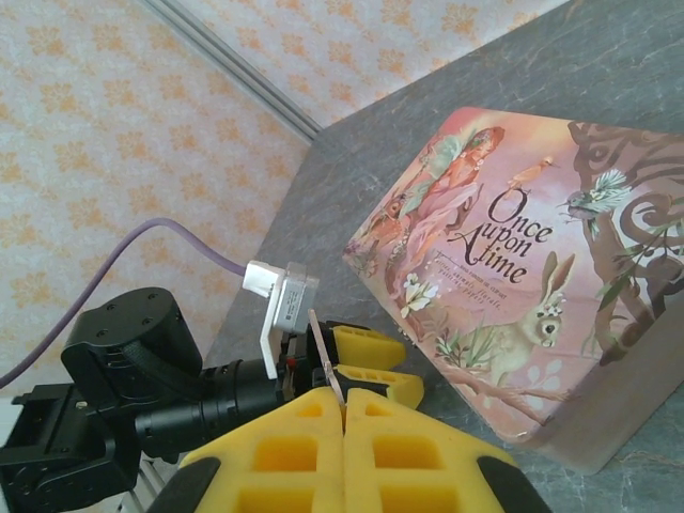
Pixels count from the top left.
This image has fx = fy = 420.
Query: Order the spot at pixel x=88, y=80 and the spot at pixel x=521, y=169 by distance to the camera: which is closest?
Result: spot at pixel x=521, y=169
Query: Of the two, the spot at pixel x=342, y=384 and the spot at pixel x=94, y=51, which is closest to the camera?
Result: spot at pixel x=342, y=384
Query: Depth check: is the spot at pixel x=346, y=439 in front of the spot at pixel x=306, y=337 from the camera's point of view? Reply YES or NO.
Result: YES
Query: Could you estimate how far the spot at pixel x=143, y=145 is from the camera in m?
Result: 0.747
